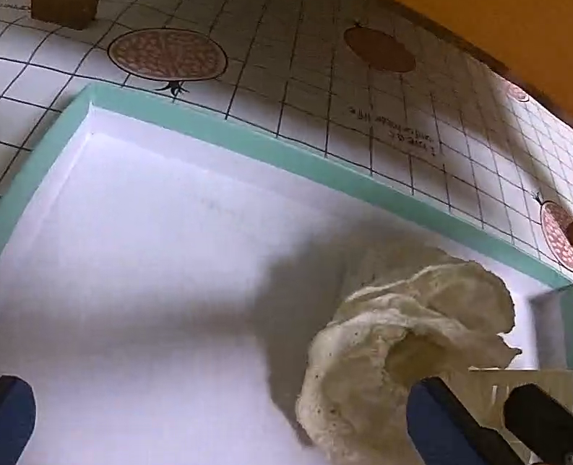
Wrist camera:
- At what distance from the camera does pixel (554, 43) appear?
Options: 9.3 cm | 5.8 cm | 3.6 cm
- 9.3 cm
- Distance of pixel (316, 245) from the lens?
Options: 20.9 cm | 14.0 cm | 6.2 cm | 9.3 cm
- 20.9 cm
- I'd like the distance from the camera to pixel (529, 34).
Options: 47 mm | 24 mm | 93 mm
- 93 mm
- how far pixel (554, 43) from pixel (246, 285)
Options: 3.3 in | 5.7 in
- 5.7 in
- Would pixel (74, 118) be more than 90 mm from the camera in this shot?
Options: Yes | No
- Yes
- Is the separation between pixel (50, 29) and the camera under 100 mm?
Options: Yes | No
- No
